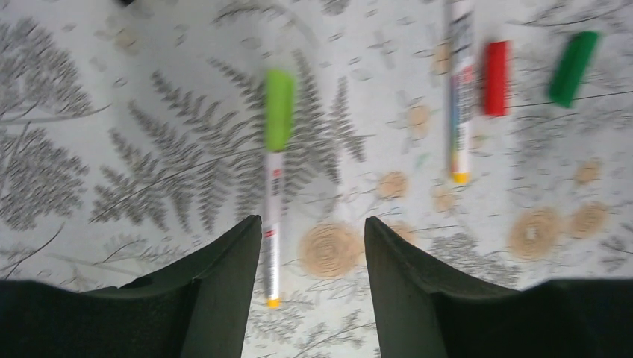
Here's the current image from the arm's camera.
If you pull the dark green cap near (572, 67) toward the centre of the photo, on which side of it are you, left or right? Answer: Left
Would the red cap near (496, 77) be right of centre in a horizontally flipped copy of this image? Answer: No
